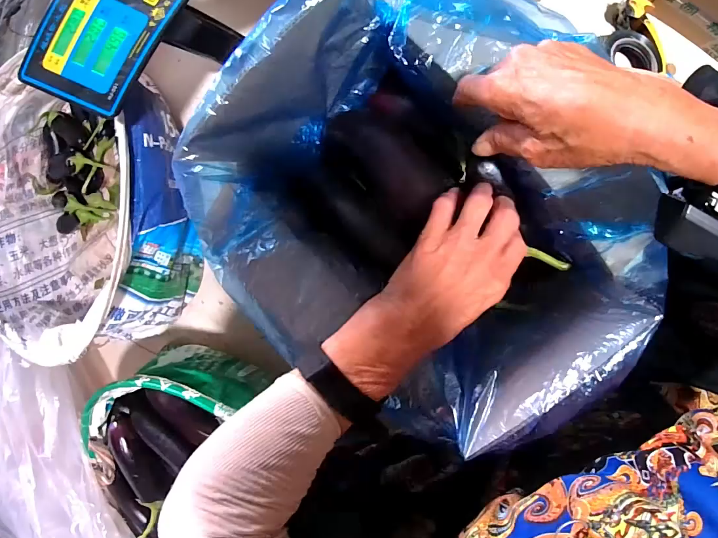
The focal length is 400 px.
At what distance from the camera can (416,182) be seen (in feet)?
1.190

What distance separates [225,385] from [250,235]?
28.8 centimetres

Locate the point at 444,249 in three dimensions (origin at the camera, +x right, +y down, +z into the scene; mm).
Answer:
(61, -15, 288)

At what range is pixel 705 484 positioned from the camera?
141mm

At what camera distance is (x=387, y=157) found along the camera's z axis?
369 millimetres

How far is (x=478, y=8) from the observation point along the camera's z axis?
0.829 ft

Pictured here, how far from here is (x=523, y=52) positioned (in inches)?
7.52

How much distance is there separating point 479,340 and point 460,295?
77 mm

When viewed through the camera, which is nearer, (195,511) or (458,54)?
(195,511)

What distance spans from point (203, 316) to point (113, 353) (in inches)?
12.59

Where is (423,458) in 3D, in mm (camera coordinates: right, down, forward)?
(58, 179, 349)

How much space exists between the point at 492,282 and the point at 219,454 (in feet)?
0.738

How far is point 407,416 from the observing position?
313mm

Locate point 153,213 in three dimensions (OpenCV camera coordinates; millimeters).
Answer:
(-290, -81, 511)

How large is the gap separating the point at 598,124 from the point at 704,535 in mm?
231

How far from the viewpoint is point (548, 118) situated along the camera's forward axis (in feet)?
0.588

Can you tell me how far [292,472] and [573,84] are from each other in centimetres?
27.7

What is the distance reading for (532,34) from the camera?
25.2 centimetres

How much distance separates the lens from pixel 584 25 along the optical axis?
0.472 metres
